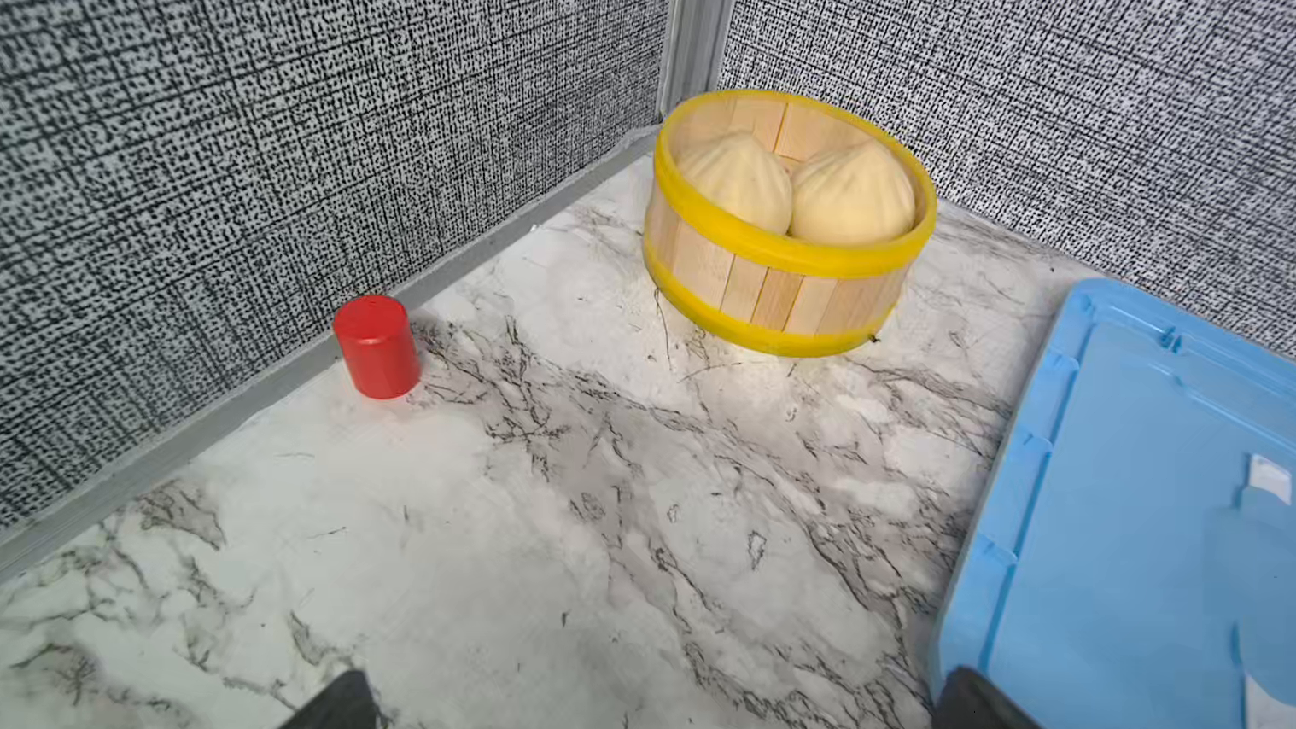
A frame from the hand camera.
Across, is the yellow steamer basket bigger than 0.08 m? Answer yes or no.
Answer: Yes
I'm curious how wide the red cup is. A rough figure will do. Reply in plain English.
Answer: Something like 0.03 m.
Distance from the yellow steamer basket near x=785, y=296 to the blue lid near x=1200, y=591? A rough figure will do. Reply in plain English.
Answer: Approximately 0.22 m.
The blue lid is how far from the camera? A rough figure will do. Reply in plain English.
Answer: 0.25 m, roughly.
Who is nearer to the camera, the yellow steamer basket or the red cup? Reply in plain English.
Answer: Should be the red cup.
